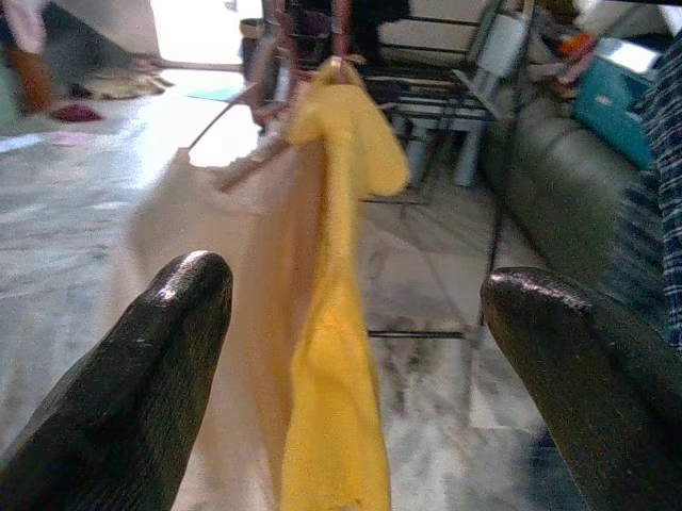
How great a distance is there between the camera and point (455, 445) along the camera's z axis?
92.9 cm

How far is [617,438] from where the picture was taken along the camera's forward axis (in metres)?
0.064

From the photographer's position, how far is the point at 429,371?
1.067 m

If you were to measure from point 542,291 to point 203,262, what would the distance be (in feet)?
0.223

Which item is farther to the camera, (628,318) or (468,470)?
(468,470)

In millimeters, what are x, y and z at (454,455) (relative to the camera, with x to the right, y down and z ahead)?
(233, 425, 912)

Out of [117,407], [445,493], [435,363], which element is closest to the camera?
[117,407]

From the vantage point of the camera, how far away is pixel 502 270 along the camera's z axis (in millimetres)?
100

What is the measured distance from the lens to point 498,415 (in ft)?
3.274

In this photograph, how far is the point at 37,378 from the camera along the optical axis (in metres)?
0.912

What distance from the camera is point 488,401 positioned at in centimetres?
102.2

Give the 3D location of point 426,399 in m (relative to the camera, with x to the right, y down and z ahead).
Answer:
(0.190, 0.337, 1.002)

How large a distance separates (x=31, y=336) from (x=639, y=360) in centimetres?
120.5

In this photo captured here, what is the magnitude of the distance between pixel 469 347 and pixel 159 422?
1.153m

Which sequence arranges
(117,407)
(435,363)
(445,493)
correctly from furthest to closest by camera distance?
(435,363) → (445,493) → (117,407)

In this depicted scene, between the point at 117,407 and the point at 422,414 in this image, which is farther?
the point at 422,414

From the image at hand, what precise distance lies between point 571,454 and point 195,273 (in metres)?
0.076

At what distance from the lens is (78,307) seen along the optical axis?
3.484 feet

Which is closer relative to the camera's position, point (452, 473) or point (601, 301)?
point (601, 301)

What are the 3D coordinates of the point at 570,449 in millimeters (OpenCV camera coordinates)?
(39, 34, 75)

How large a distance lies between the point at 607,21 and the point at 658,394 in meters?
1.233

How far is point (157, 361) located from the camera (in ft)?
0.205
